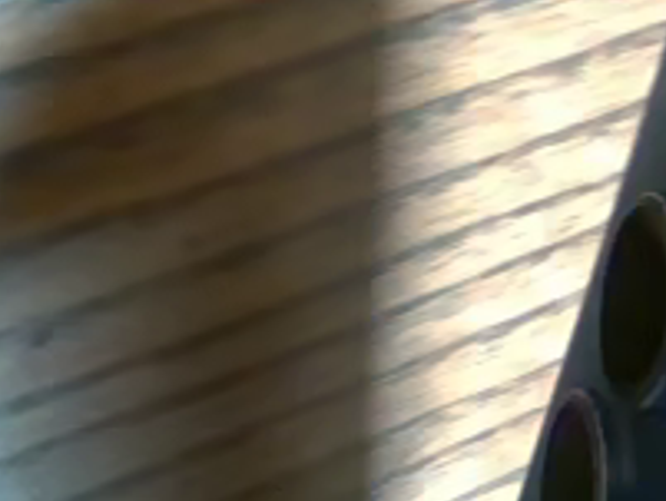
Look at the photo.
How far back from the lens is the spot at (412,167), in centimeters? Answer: It's 11.1 centimeters away.
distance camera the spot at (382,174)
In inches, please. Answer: It's about 4.3 inches away.
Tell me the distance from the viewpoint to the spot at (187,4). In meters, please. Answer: It's about 0.091 meters away.
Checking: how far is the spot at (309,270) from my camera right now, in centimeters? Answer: The camera is 10.9 centimeters from the spot at (309,270).
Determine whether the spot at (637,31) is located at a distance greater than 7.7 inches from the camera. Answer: No.
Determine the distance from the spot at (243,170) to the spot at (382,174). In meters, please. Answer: I'd say 0.016 meters.
